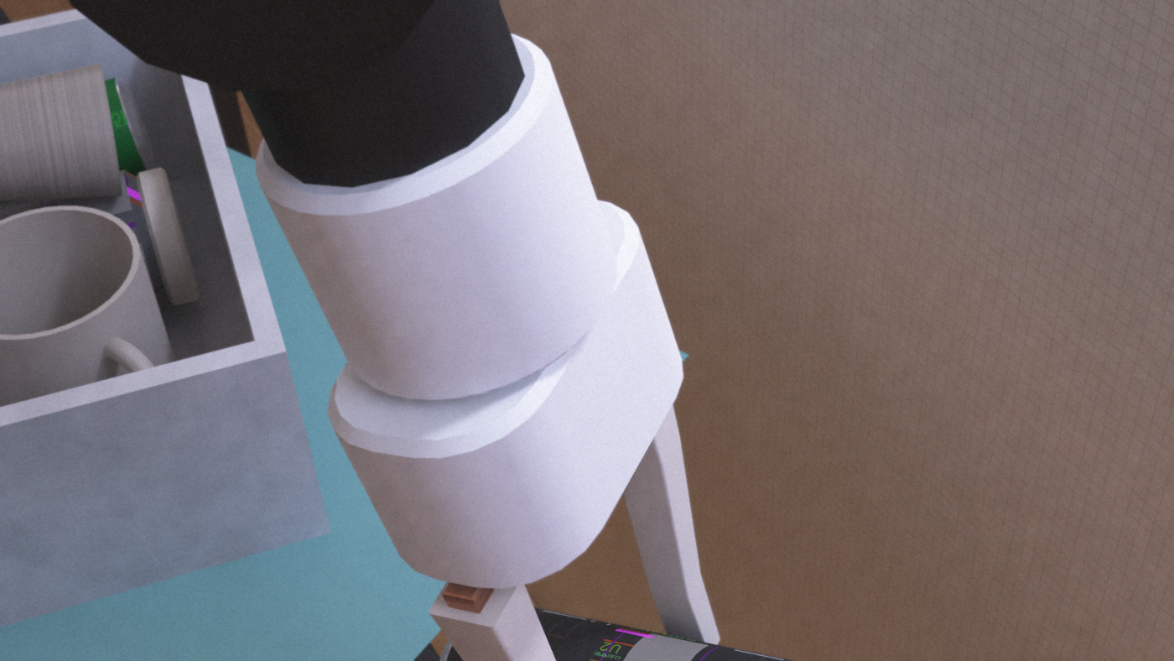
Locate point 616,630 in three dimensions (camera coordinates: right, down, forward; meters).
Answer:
(0.009, 0.091, 0.508)

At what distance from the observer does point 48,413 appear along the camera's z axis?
68.1cm

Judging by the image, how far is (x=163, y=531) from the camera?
2.451ft

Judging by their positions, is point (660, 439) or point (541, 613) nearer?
point (660, 439)

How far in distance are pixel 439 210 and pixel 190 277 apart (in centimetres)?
54.2

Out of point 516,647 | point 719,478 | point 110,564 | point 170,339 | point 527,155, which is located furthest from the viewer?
point 719,478

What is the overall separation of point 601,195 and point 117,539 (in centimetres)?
57.1

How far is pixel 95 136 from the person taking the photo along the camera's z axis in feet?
2.61

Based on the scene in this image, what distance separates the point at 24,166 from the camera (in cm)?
79.3

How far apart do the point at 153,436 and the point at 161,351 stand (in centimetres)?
8.2

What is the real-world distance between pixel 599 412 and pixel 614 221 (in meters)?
0.05

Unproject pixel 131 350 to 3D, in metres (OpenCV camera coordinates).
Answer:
(-0.199, 0.009, 0.731)

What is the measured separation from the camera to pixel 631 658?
1.616 ft

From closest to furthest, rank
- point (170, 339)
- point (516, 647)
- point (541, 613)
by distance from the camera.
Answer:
point (516, 647), point (541, 613), point (170, 339)

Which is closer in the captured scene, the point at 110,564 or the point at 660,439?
the point at 660,439

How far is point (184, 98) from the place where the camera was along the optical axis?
941mm

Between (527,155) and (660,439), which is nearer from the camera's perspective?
(527,155)

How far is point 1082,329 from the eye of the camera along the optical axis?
79.7 centimetres

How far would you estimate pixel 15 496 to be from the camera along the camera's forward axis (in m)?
0.70

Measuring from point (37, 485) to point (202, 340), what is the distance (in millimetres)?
185

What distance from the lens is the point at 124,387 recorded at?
2.261 ft

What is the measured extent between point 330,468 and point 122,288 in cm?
13.9

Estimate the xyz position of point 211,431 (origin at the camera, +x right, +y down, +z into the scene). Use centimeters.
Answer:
(-16.1, 4.3, 71.6)
